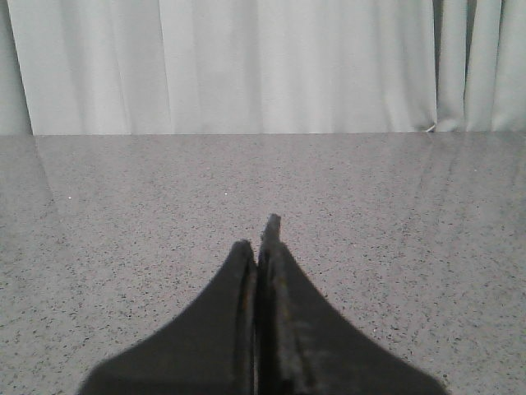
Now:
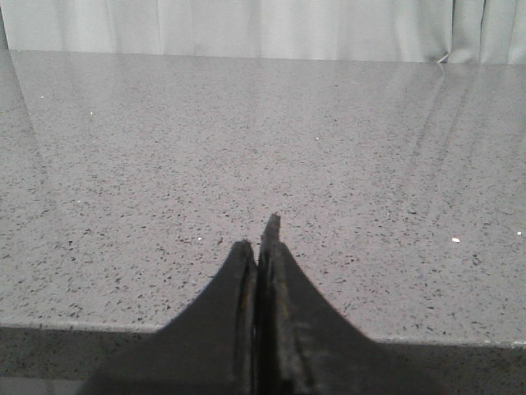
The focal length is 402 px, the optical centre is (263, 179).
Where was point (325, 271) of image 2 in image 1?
out of view
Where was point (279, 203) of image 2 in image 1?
hidden
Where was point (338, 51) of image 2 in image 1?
[333, 125]
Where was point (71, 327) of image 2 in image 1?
out of view
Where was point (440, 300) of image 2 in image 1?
out of view
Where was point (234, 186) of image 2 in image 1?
hidden
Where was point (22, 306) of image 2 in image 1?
out of view
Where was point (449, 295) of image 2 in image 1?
out of view
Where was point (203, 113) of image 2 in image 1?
[213, 211]
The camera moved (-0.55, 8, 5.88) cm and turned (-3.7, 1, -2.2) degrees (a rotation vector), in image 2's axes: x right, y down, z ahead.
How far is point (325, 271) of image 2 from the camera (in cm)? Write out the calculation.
In image 1: out of view, so can't triangulate
Depth ≈ 22.5 cm
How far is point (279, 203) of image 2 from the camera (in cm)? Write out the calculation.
In image 1: hidden, so can't triangulate
Depth ≈ 29.0 cm
